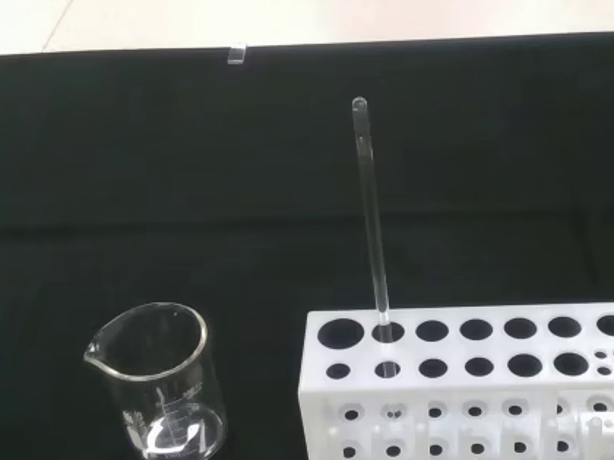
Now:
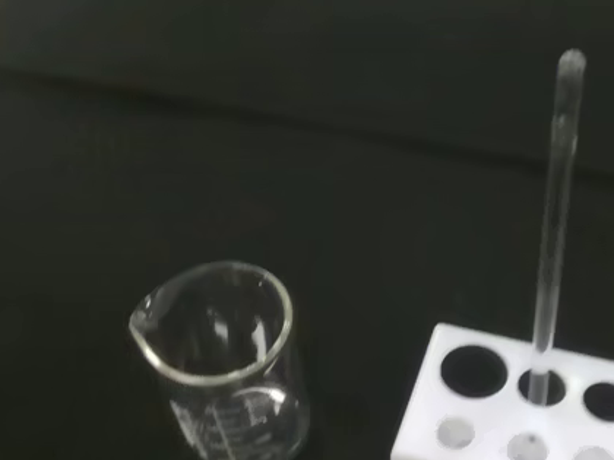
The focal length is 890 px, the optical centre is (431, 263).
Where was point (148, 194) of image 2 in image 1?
[49, 299]
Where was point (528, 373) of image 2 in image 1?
[377, 326]
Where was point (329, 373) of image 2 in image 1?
[232, 386]
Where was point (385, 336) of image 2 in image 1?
[268, 354]
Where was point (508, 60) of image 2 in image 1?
[312, 153]
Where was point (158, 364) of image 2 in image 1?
[115, 373]
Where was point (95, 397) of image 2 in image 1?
[50, 444]
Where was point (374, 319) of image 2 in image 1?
[257, 344]
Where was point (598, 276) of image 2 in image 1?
[413, 282]
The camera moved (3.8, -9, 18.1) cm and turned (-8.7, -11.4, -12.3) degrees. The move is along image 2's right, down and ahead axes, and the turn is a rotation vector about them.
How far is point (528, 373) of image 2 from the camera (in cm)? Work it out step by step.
Same point in image 1: (377, 326)
Lens distortion: small
With the camera's turn undone = (377, 326) rotated by (8.7, 11.4, 12.3) degrees = (556, 197)
Parallax in y = 197 - 373 = -176 px
Pixels from centre = 197 - 263 = -66 px
Depth = (focal length * move down - pixels from centre * move ahead) / parallax = (890 * (-9) - (-66) * 18.1) / (-176) = (-8010 - (-1194.6)) / (-176) = -6815.4 / (-176) = 38.7 cm
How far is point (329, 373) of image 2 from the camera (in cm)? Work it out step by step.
Same point in image 1: (232, 386)
Lens distortion: small
With the camera's turn undone = (232, 386) rotated by (8.7, 11.4, 12.3) degrees = (405, 224)
Parallax in y = 224 - 373 = -149 px
Pixels from centre = 224 - 263 = -39 px
Depth = (focal length * move down - pixels from centre * move ahead) / parallax = (890 * (-9) - (-39) * 18.1) / (-149) = (-8010 - (-705.9)) / (-149) = -7304.1 / (-149) = 49.0 cm
